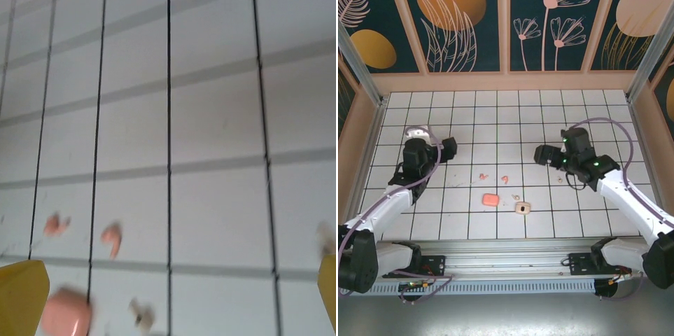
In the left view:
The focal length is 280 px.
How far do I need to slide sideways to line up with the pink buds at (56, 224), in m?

left by 0.151 meters

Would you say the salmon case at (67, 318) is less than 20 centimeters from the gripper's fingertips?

no

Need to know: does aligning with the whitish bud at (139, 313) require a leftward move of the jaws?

yes

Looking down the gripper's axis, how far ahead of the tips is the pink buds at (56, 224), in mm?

209 millimeters

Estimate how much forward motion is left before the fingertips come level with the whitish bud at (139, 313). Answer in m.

0.116 meters

